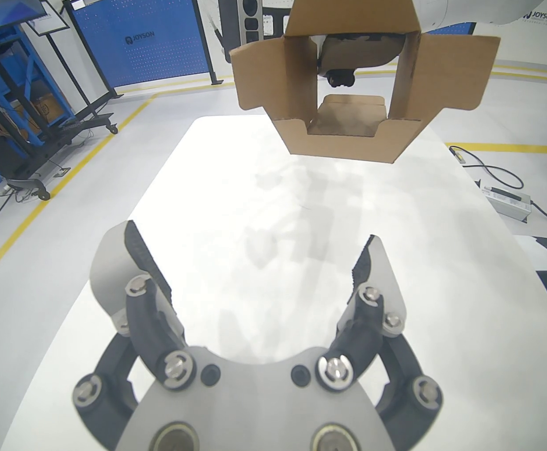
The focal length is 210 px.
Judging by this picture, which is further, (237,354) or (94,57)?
(94,57)

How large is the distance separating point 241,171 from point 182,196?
122 millimetres

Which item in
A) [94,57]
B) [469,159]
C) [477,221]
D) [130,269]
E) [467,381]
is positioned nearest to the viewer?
[130,269]

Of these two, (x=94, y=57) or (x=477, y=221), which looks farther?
(x=94, y=57)

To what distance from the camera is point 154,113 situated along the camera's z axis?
2.22 m

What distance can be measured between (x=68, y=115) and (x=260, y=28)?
309.9 centimetres

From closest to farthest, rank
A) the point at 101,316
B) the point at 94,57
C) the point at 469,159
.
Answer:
the point at 101,316
the point at 469,159
the point at 94,57

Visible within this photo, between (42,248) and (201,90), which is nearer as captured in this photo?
(42,248)

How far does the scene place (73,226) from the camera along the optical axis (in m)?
1.20

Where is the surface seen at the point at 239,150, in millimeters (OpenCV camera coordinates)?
(-75, -163, 458)

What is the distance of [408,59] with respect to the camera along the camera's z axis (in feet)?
0.43

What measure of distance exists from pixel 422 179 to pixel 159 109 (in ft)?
8.97

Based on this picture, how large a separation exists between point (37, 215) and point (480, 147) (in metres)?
3.14

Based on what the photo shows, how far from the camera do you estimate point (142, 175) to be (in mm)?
1484

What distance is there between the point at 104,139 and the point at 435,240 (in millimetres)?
2661

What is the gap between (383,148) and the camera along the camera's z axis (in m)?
0.16

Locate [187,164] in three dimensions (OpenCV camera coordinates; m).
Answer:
(-0.181, -0.129, 0.433)

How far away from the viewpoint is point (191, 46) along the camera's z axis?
2.29m

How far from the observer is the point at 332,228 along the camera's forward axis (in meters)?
0.32

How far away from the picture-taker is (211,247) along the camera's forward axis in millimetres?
298

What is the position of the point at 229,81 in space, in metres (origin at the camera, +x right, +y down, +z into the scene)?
(-0.546, -1.815, 2.598)

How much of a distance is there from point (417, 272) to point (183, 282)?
29.5 centimetres

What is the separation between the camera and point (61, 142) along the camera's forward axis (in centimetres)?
168.3
